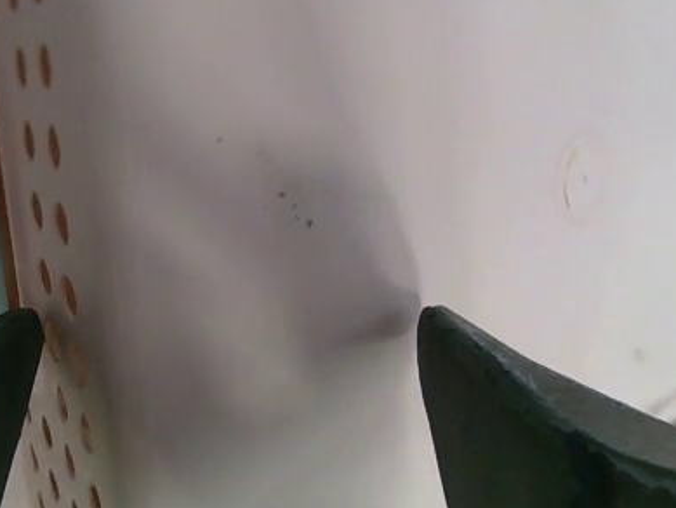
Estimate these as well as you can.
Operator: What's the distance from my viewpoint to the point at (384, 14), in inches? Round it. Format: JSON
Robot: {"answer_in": 5}
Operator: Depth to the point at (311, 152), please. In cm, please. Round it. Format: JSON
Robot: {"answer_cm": 13}
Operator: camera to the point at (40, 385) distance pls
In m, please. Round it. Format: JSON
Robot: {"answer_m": 0.15}
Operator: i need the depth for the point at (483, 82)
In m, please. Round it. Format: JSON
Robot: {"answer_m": 0.16}
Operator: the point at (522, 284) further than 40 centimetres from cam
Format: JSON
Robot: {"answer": false}
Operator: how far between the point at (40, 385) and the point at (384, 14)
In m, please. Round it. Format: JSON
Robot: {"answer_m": 0.11}
